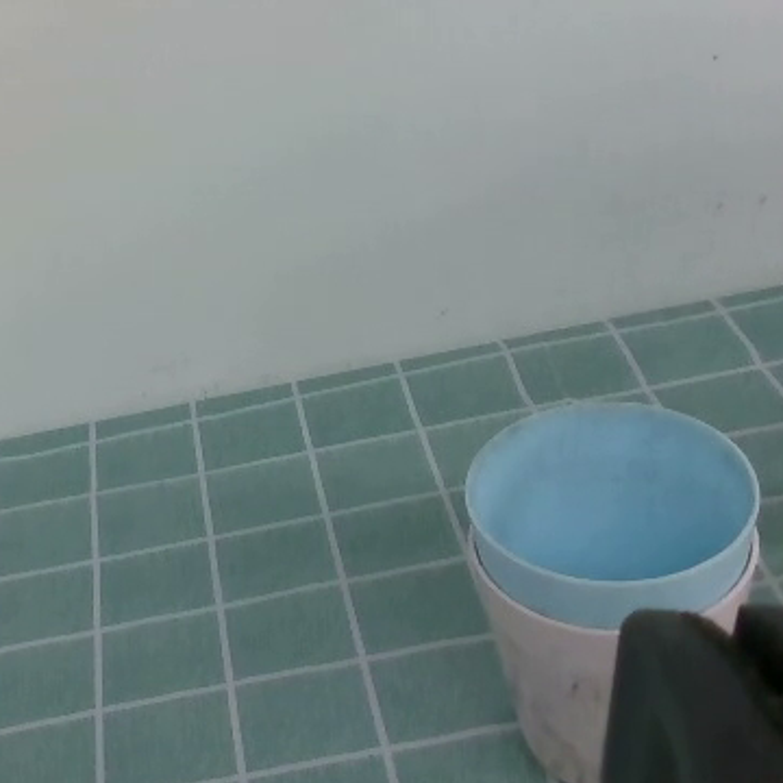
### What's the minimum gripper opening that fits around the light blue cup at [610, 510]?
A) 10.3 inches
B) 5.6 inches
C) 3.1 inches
C)

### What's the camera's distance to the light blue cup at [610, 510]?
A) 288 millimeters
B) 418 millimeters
B)

